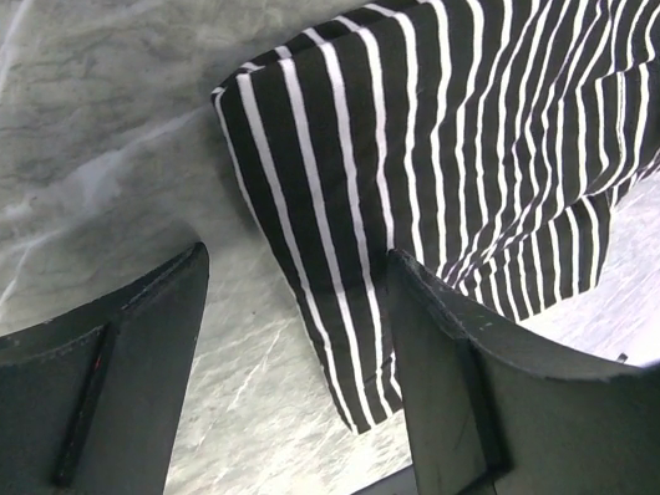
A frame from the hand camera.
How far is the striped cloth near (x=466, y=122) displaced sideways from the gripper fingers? 55 mm to the right
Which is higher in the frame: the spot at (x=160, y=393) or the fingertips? the fingertips
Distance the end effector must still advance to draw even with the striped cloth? roughly 39 mm
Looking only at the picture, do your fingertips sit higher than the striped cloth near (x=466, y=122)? no
